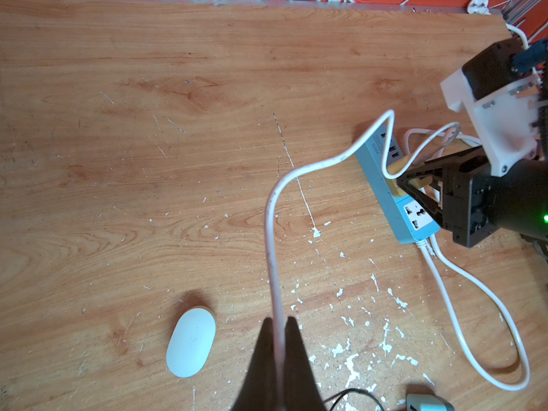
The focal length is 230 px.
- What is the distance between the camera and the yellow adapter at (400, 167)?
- 295 millimetres
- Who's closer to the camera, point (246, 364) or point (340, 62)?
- point (246, 364)
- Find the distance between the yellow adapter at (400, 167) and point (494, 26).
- 494 millimetres
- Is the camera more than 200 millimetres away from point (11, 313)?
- yes
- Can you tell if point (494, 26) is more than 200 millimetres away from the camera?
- yes
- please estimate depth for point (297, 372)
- 67 millimetres
